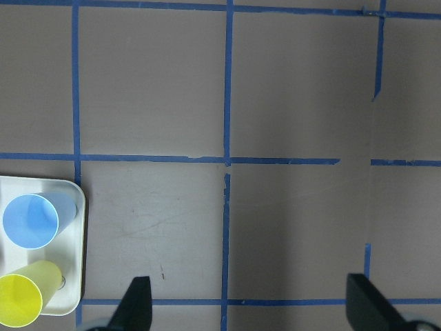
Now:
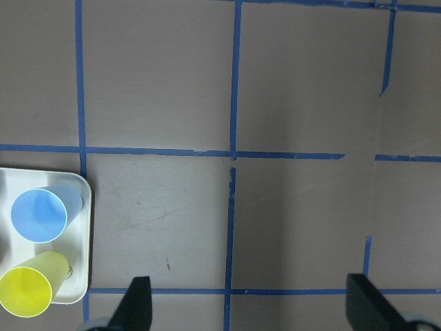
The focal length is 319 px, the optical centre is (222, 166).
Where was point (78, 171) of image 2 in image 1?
[73, 179]
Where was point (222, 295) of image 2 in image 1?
[219, 306]
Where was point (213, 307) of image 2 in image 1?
[210, 318]
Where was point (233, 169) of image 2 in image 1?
[228, 175]
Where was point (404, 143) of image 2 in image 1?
[400, 148]
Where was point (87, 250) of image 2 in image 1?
[81, 259]
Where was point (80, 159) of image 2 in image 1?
[75, 167]
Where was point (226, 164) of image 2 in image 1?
[220, 170]
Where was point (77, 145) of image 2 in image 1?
[72, 152]
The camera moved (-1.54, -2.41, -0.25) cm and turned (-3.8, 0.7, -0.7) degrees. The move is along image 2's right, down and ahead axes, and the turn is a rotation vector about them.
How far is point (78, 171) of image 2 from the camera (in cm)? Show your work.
Match in image 1: (73, 179)
Lens distortion: small
With the camera's turn undone = (73, 179) rotated by (3.8, -0.7, 0.7) degrees = (68, 156)
Shift in y = 156 - 171 = -15 px
Pixels from centre = 156 - 166 = -10 px
Depth = (focal length · move down - pixels from centre · move ahead) / shift = (319 · (-2.41) - (-10) · (-0.25)) / (-15) = (-768.79 - 2.5) / (-15) = -771.29 / (-15) = 51.4 cm
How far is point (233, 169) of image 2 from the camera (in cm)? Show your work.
Match in image 1: (228, 175)
Lens distortion: small
With the camera's turn undone = (228, 175) rotated by (3.8, -0.7, 0.7) degrees = (224, 154)
Shift in y = 154 - 169 = -15 px
Pixels from centre = 154 - 166 = -12 px
Depth = (focal length · move down - pixels from centre · move ahead) / shift = (319 · (-2.41) - (-12) · (-0.25)) / (-15) = (-768.79 - 3) / (-15) = -771.79 / (-15) = 51.5 cm
